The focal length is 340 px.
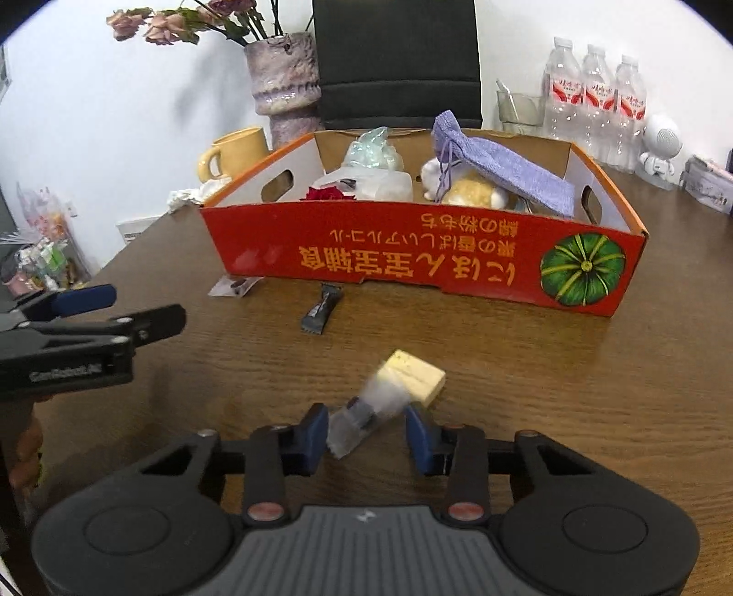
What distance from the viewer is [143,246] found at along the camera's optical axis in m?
0.39

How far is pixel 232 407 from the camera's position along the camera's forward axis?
0.627 ft

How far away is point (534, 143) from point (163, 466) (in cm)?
42.8

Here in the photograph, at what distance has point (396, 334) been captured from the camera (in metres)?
0.22

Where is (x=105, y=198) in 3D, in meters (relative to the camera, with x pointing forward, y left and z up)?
(0.940, 1.001, 0.502)

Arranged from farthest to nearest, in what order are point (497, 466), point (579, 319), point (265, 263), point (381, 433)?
point (265, 263)
point (579, 319)
point (381, 433)
point (497, 466)

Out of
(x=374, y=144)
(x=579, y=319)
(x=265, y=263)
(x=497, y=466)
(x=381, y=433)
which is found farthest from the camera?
(x=374, y=144)

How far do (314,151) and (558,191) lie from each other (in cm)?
30.2

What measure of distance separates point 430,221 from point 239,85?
0.70m

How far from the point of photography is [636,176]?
42.2 cm

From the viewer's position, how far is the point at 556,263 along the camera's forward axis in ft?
0.62

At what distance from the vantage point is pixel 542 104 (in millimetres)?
426

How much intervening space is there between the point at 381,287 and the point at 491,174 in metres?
0.12

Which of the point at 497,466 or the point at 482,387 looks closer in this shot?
the point at 497,466

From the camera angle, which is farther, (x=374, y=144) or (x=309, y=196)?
(x=374, y=144)

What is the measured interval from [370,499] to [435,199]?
0.29 m

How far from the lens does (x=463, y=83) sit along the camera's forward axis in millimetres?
392

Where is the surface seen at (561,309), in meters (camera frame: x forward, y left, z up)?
(0.214, -0.137, 0.015)

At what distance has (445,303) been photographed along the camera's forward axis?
233mm

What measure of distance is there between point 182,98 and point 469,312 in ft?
2.90

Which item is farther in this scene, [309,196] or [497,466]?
[309,196]

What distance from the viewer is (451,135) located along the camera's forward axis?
9.46 inches

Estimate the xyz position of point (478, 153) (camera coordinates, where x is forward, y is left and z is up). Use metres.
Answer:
(0.236, -0.088, 0.141)
